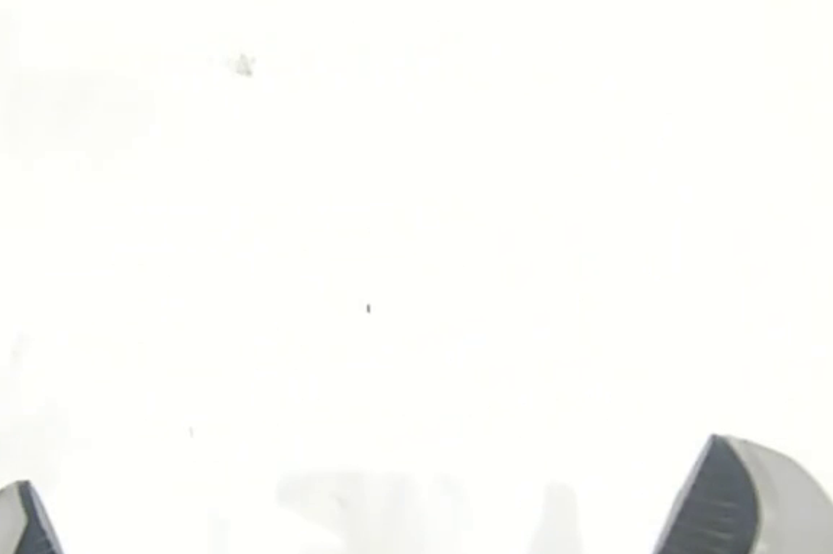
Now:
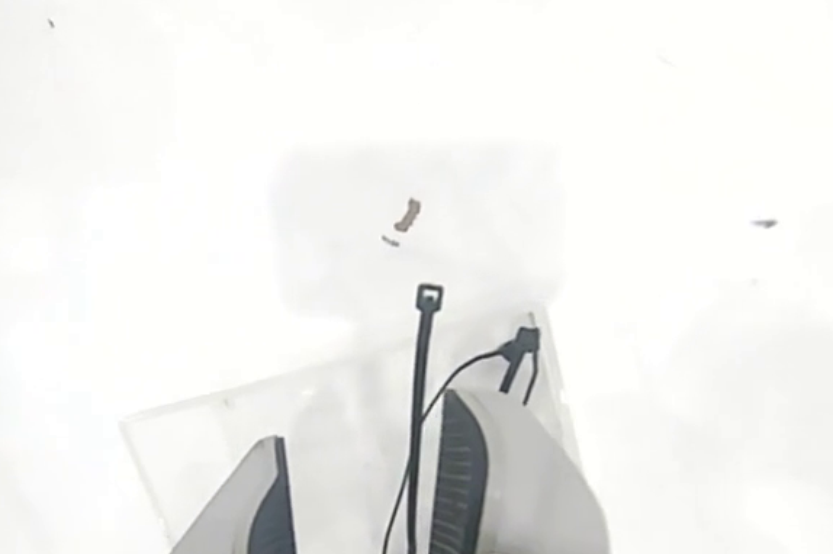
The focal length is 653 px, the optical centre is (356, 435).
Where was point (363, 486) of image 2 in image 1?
out of view
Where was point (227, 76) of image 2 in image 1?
out of view
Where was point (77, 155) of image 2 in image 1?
out of view
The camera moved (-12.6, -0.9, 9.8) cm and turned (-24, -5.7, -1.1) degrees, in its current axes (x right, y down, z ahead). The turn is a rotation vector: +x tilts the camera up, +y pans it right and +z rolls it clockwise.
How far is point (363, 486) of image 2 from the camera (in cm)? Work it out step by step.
Match in image 1: out of view, so can't triangulate
Depth ≈ 17.7 cm
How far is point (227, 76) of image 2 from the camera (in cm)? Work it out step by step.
Match in image 1: out of view, so can't triangulate
Depth ≈ 15.3 cm
